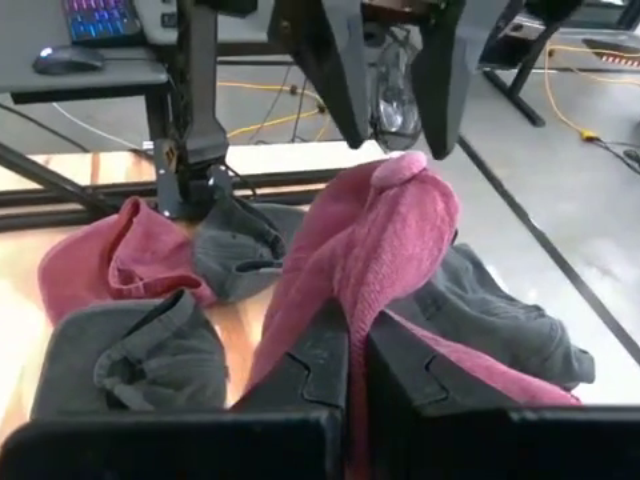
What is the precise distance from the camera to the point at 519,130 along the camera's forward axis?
297.0 centimetres

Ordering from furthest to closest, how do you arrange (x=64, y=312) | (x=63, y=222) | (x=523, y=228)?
1. (x=523, y=228)
2. (x=63, y=222)
3. (x=64, y=312)

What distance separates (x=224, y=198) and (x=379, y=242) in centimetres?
63.0

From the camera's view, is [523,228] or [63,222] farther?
[523,228]

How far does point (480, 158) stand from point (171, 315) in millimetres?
2485

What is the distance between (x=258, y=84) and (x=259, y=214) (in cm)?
237.8

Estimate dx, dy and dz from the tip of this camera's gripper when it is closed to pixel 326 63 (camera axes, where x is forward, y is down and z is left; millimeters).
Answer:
(76, -94, 6)

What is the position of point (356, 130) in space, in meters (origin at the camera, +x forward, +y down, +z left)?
(0.177, -0.045, -0.015)

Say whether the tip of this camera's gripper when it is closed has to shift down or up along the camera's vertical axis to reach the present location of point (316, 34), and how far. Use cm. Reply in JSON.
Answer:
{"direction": "up", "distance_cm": 10.8}

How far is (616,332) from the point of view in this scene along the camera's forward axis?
1850 millimetres

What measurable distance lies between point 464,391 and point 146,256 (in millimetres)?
640

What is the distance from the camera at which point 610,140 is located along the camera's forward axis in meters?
3.054

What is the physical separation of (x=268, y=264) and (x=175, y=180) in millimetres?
250

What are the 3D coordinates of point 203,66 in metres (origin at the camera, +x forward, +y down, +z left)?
(0.549, -0.223, 0.149)

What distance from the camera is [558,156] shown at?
2.800m

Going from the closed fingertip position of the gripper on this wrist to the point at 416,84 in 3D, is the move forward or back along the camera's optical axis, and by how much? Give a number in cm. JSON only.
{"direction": "forward", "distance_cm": 11.0}

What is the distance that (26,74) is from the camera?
841 millimetres

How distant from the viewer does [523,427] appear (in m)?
0.035

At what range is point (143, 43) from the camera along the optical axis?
3.145 feet

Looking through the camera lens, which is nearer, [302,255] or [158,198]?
[302,255]

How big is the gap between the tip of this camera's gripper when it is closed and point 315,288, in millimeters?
12

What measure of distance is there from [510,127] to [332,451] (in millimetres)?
3314

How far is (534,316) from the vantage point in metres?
0.405

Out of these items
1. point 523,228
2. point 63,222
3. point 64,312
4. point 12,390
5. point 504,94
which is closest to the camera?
point 12,390

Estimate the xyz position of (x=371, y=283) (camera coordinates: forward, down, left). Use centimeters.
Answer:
(9.6, 1.0, -1.1)

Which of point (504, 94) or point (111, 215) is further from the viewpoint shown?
point (504, 94)

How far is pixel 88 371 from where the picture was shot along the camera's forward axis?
1.633ft
